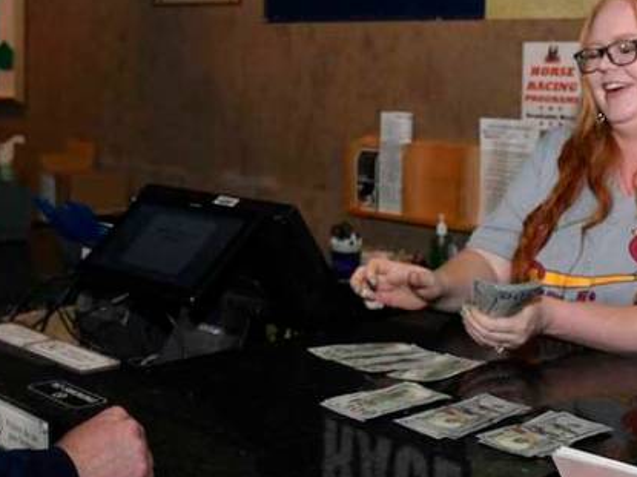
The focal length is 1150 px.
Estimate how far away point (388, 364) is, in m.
1.824
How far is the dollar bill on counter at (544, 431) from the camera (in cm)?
148.9
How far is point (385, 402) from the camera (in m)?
1.616
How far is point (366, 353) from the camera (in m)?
1.884
